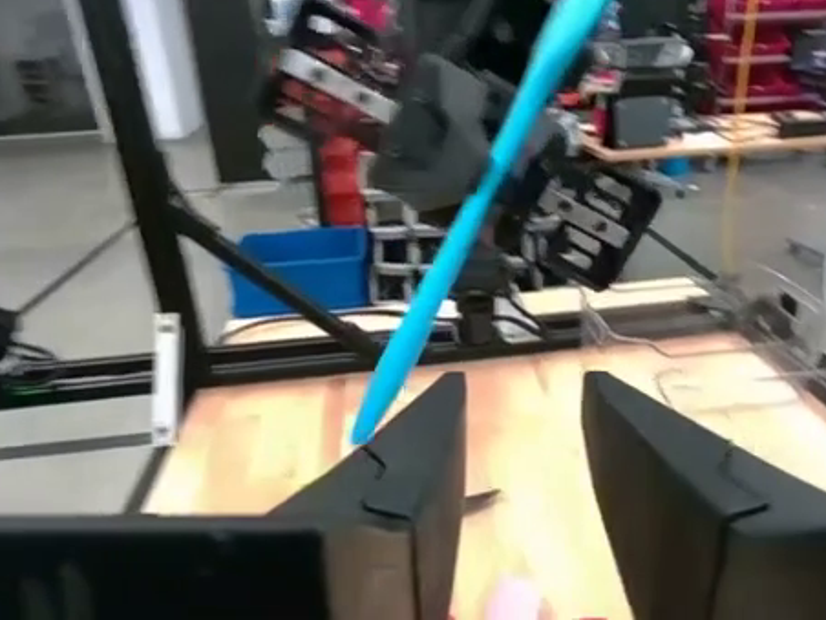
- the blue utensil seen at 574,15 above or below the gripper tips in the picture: Above.
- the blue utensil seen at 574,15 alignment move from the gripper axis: Right by 0.024 meters, up by 0.073 meters.
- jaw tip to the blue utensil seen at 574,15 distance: 0.135 meters.
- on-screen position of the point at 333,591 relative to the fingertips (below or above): Below.
